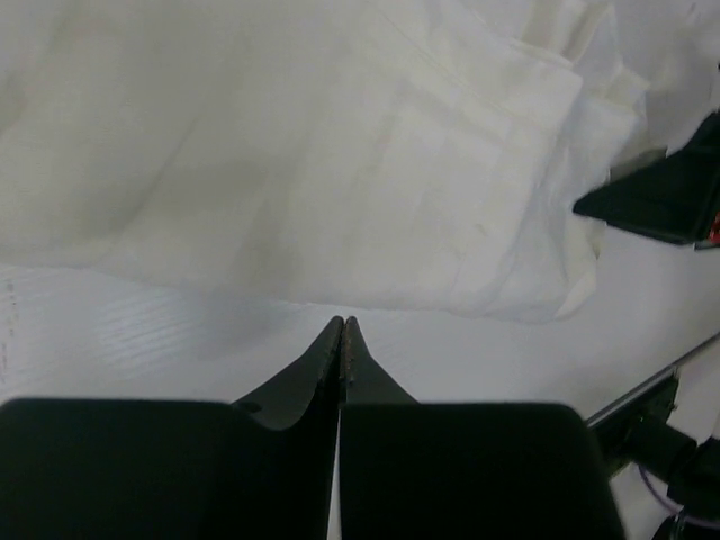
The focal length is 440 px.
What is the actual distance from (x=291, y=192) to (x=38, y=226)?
108 millimetres

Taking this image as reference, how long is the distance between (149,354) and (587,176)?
31.8 centimetres

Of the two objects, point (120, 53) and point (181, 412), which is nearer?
point (181, 412)

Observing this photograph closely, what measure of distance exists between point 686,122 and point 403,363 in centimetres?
34.5

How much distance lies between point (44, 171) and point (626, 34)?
0.37 meters

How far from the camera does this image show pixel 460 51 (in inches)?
9.76

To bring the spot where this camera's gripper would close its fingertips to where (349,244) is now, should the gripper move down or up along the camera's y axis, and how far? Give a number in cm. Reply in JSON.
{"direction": "up", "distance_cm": 3.3}

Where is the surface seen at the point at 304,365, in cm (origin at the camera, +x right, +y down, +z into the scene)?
(-1.3, 2.1, 10.1)

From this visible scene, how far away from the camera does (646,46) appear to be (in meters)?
0.33

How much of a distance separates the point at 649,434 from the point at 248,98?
56.2cm

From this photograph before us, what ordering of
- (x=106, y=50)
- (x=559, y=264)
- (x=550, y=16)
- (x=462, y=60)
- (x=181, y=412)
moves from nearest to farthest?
(x=181, y=412) < (x=106, y=50) < (x=462, y=60) < (x=550, y=16) < (x=559, y=264)

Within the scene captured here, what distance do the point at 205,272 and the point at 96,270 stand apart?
46mm

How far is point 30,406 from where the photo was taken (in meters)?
0.03

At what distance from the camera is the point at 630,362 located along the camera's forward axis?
0.50 m

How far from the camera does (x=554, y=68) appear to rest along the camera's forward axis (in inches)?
11.11

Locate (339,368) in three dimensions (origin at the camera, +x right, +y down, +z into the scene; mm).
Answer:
(-5, 22, 103)

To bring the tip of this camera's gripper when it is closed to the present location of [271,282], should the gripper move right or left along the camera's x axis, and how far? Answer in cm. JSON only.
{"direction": "left", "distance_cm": 4.1}

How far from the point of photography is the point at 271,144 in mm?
210

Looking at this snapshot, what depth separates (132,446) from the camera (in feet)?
0.10

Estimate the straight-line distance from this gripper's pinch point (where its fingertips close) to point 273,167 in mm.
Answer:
101

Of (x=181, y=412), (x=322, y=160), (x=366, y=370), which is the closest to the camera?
(x=181, y=412)

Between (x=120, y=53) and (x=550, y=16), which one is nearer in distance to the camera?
(x=120, y=53)

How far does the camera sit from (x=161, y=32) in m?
0.17

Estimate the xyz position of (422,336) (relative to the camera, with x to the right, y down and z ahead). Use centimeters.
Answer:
(4.3, 4.4, 30.7)

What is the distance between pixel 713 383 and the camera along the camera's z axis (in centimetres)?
66.3

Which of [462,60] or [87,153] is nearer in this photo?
[87,153]

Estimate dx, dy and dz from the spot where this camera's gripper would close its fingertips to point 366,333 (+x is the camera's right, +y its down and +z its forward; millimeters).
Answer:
(10, 21, 130)
